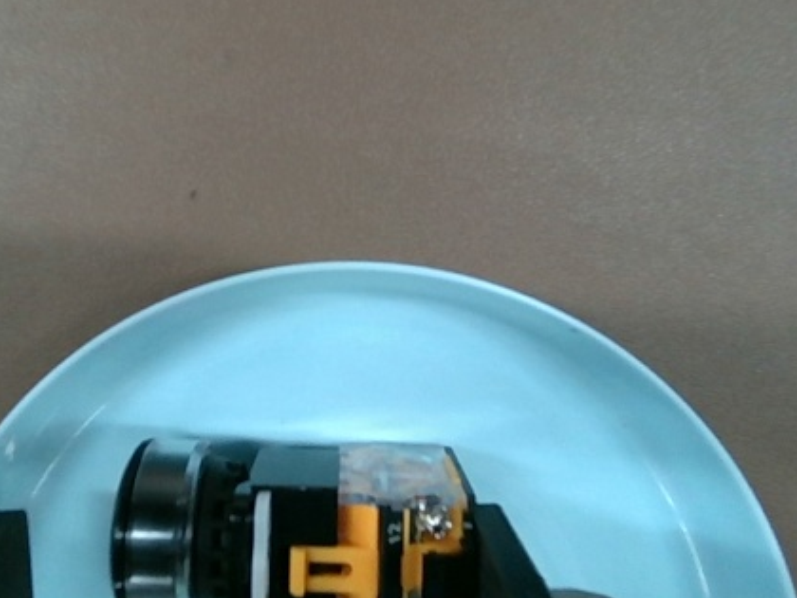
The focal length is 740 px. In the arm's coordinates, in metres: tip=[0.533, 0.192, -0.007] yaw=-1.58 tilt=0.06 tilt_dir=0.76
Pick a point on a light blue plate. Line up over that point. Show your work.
Light blue plate: at (596, 388)
Going straight down, the gripper lands at: (252, 521)
Gap right in the image ≈ 0.074 m
Gap up in the image ≈ 0.031 m
Image right, in the arm's axes = (cos(yaw), sin(yaw)) = (cos(-1.58), sin(-1.58)) = (-0.009, -1.000)
Image up, in the arm's axes = (-sin(yaw), cos(yaw)) = (1.000, -0.009)
Move = gap right · image right + gap up · image up = 0.074 · (-0.009, -1.000) + 0.031 · (1.000, -0.009) = (0.030, -0.074) m
Goal = tip + move = (0.533, 0.192) + (0.030, -0.074) = (0.563, 0.118) m
Length of the move = √(0.030² + (-0.074)²) = 0.080 m
Lined up before the move (within 0.02 m)? 0.080 ≥ 0.02, so no
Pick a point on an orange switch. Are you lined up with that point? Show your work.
Orange switch: at (304, 541)
Going straight down, the gripper lands at: (252, 521)
Gap right in the image ≈ 0.013 m
Gap up in the image ≈ 0.009 m, after correcting for the viewing angle (in raw pixels, the point is below the landing spot)
Image right, in the arm's axes = (cos(yaw), sin(yaw)) = (cos(-1.58), sin(-1.58)) = (-0.009, -1.000)
Image up, in the arm's axes = (-sin(yaw), cos(yaw)) = (1.000, -0.009)
Move = gap right · image right + gap up · image up = 0.013 · (-0.009, -1.000) + 0.009 · (1.000, -0.009) = (0.009, -0.013) m
Goal = tip + move = (0.533, 0.192) + (0.009, -0.013) = (0.542, 0.179) m
Length of the move = √(0.009² + (-0.013)²) = 0.016 m
Lined up (within 0.02 m)? 0.016 < 0.02, so yes
